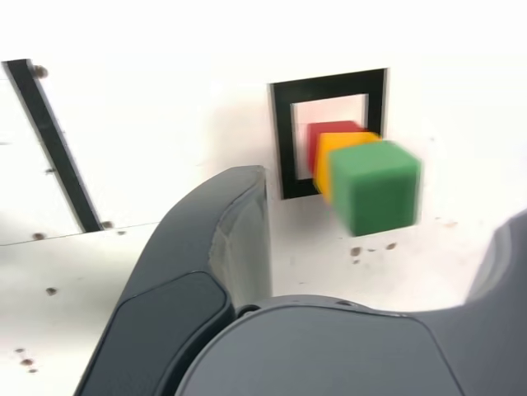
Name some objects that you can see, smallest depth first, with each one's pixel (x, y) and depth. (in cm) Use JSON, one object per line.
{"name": "green cube", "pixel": [375, 186], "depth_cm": 18.1}
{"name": "yellow cube", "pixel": [328, 142], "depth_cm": 23.0}
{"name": "red cube", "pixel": [314, 130], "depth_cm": 26.1}

